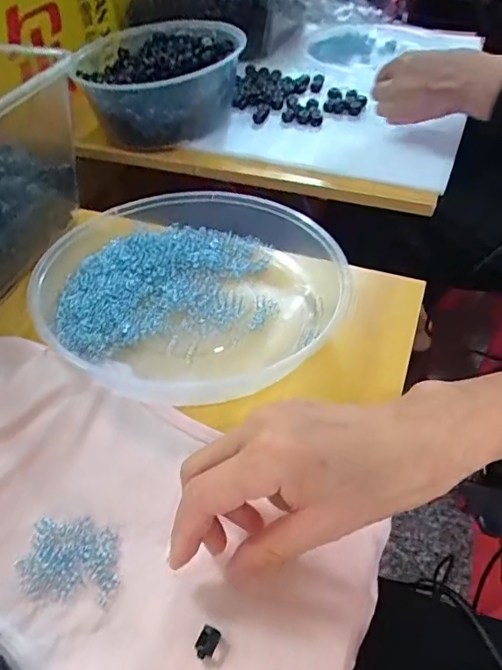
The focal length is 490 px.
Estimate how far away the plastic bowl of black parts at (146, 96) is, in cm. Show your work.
Opposite edges: (72, 78), (236, 78)
Physical size ≈ 23.1 cm
Apparent size = 236 − 72 = 164 px
Depth = focal length × physical size ÷ apparent size = 490 × 23.1 ÷ 164 = 69.0 cm
